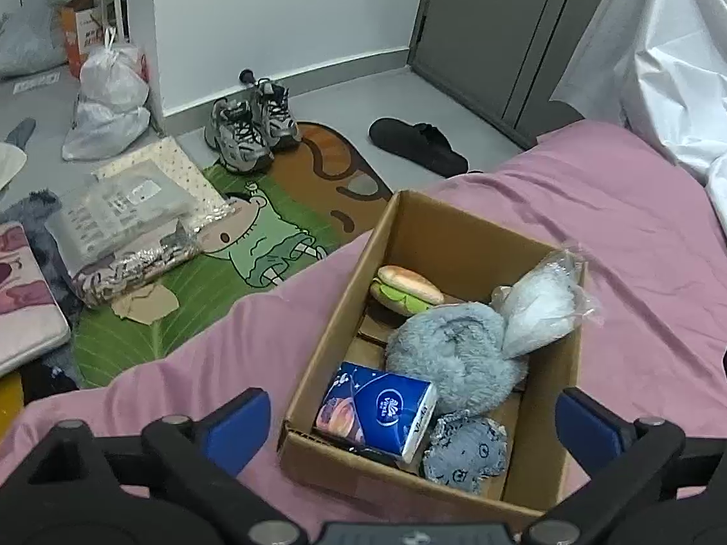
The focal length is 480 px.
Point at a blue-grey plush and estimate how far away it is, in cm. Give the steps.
Location: (450, 348)
Endpoints: (414, 315), (504, 399)
Span in pixels = √((504 - 414)² + (399 - 315)²) = 123 px
True span ≈ 7.9 cm
Distance = focal length · true span / span in pixels = 480 · 7.9 / 123 = 30.8 cm
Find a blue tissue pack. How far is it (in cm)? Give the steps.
Location: (374, 408)
Endpoints: (363, 445), (390, 373)
Span in pixels = √((390 - 363)² + (445 - 373)²) = 77 px
True span ≈ 4.7 cm
Distance = focal length · true span / span in pixels = 480 · 4.7 / 77 = 29.3 cm
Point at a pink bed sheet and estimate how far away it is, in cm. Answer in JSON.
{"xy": [592, 185], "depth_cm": 53.9}
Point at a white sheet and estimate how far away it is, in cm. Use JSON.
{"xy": [675, 55], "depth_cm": 61.5}
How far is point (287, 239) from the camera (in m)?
0.967
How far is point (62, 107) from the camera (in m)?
1.086
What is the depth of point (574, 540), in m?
0.057
